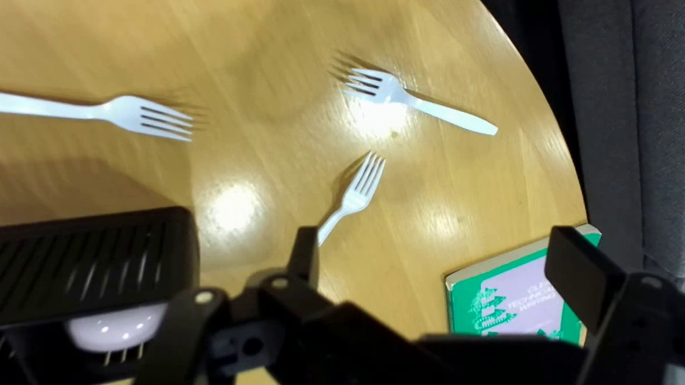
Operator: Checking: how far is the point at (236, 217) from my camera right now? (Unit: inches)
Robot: 13.8
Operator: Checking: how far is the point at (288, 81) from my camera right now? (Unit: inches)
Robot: 11.9
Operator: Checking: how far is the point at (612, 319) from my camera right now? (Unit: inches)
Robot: 3.6
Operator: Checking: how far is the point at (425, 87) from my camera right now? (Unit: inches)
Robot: 13.2
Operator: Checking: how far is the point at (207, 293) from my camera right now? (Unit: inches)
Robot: 4.3
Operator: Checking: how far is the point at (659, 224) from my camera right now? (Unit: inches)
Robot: 33.6
